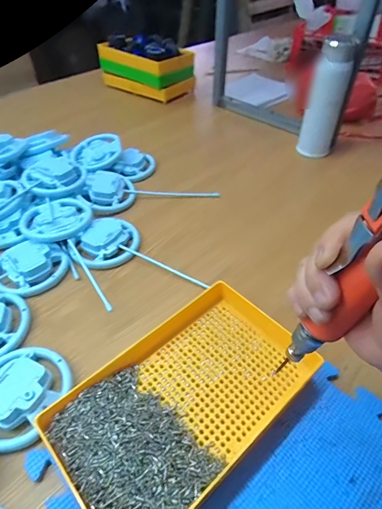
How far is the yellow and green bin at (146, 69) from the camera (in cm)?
98.4
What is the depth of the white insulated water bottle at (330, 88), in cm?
67.2
